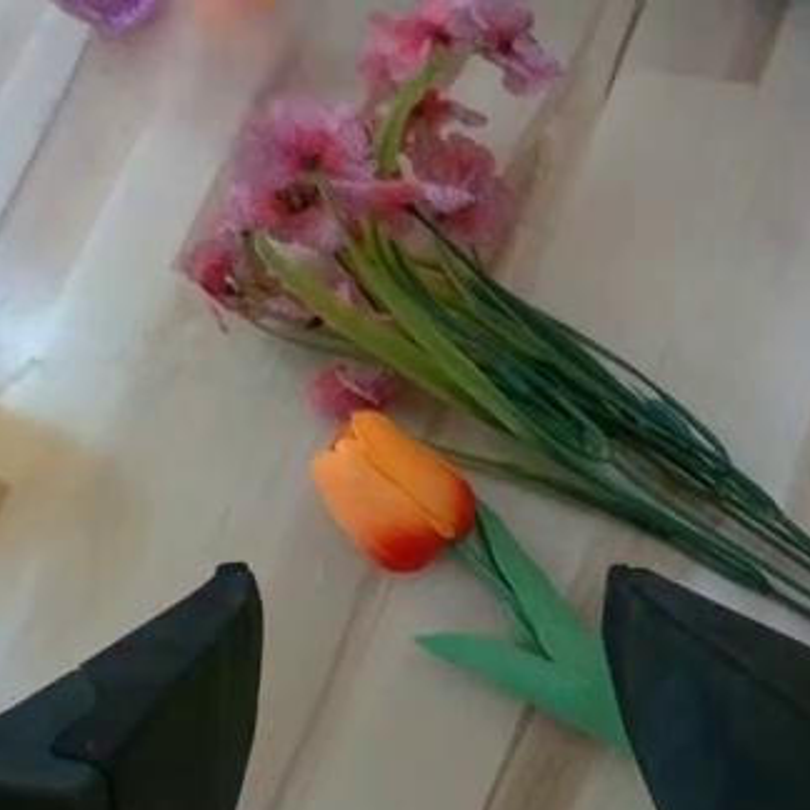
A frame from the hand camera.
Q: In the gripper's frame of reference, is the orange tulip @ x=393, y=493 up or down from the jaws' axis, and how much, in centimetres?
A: down: 3
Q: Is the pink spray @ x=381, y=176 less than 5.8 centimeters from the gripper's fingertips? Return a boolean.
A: false
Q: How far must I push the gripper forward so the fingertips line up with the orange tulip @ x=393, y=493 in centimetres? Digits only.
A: 10
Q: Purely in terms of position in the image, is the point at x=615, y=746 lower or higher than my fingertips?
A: lower
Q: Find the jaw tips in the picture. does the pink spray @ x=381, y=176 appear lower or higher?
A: higher
